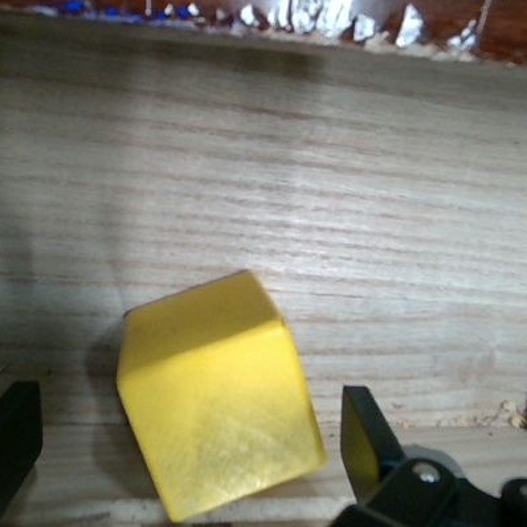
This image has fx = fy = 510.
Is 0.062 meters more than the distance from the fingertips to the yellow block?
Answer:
yes
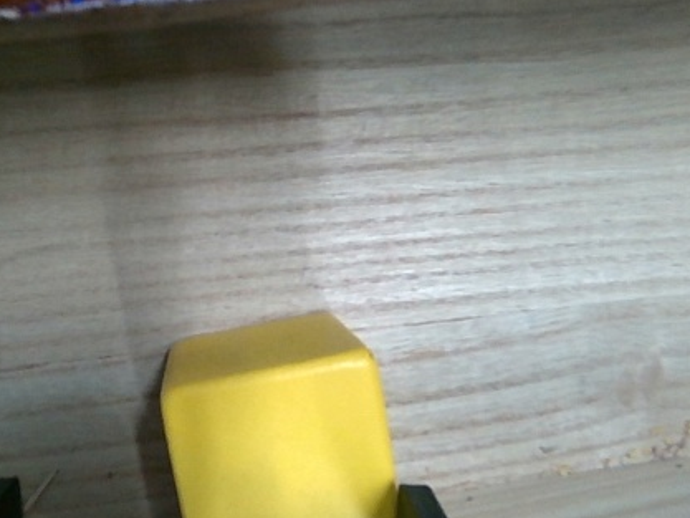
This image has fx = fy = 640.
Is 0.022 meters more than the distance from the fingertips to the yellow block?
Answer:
no
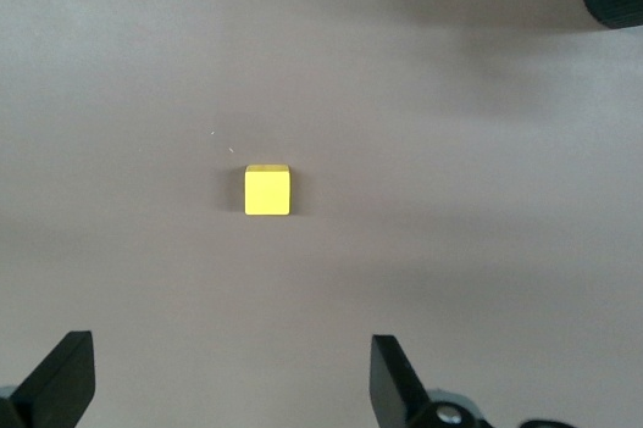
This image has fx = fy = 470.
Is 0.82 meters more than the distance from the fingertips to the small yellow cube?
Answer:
yes
